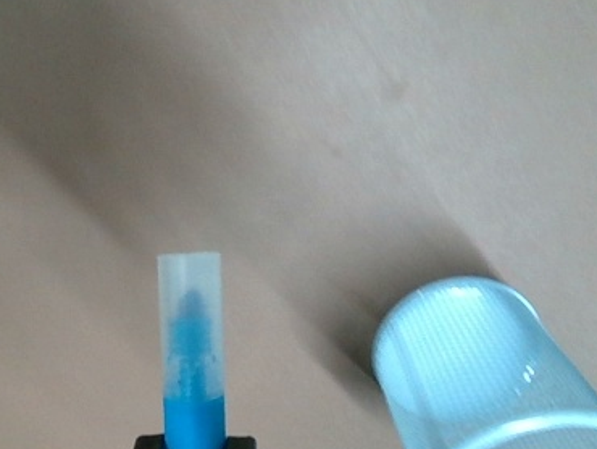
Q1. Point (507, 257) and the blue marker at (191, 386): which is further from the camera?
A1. Point (507, 257).

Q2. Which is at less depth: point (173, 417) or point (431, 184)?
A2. Point (173, 417).

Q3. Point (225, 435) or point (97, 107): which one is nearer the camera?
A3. Point (225, 435).

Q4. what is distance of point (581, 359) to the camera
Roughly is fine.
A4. About 31 centimeters.

